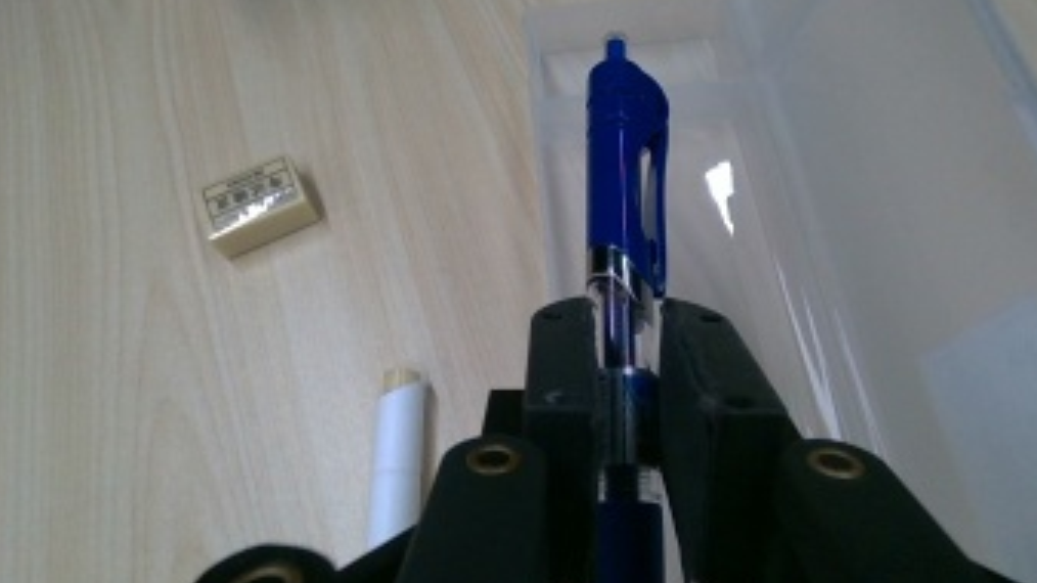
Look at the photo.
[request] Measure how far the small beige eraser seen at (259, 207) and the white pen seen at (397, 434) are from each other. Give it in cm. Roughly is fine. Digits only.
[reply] 9
